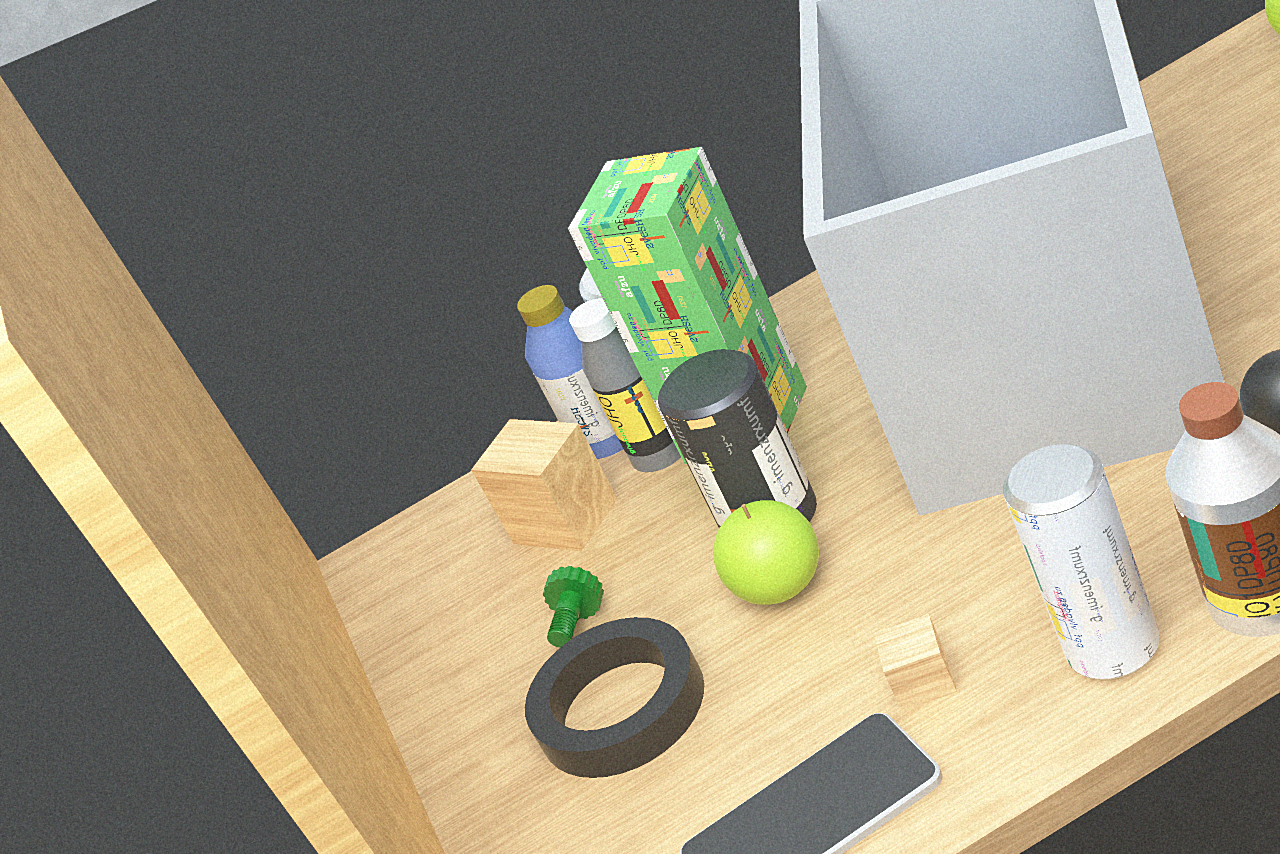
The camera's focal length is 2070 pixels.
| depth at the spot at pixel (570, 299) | 9 ft |
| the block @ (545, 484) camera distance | 4 ft |
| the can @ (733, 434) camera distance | 4 ft |
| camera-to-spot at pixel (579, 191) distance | 10 ft |
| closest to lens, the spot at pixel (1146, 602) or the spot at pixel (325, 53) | the spot at pixel (1146, 602) |
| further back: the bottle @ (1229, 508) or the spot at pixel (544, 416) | the spot at pixel (544, 416) |
